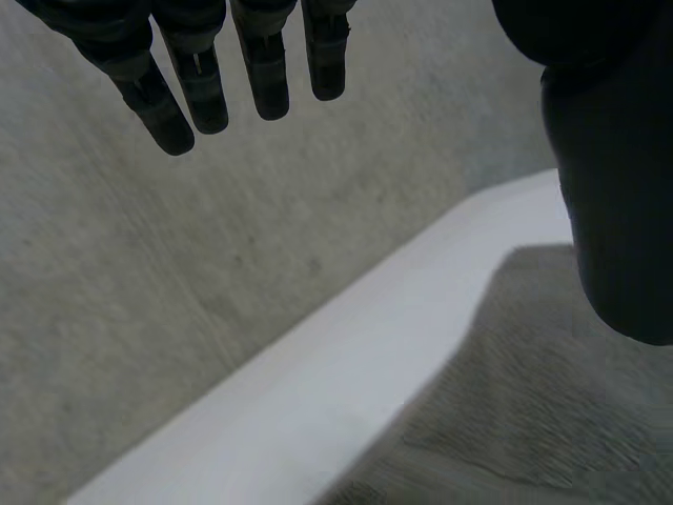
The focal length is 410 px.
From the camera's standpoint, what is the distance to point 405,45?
90.9cm

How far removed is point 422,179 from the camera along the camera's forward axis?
0.899 m

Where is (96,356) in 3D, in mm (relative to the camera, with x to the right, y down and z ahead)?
(-339, 141, 575)

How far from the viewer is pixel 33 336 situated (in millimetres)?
543

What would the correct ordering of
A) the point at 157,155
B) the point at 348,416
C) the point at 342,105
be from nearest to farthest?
the point at 348,416 < the point at 157,155 < the point at 342,105

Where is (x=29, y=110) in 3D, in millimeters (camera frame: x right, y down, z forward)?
(-424, -200, 564)

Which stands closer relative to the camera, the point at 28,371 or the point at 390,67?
the point at 28,371

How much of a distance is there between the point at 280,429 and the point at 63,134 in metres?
0.507

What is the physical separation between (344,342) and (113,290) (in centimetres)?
34.4

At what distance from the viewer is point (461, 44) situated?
99.7cm

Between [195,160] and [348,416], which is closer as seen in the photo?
[348,416]

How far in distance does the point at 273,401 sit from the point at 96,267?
0.325 meters

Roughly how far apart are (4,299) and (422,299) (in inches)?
21.37

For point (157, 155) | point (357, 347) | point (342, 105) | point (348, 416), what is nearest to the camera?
point (348, 416)

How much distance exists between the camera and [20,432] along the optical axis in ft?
1.730

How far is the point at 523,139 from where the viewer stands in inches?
42.58

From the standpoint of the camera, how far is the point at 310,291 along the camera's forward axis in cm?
74.4

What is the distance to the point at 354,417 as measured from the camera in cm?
37.2

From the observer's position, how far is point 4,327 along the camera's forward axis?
1.739ft

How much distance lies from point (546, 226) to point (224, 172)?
19.41 inches

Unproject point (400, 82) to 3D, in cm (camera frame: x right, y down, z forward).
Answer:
(13.6, -37.6, 89.2)

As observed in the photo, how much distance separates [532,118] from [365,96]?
0.544 m

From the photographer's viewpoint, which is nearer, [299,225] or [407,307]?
[407,307]
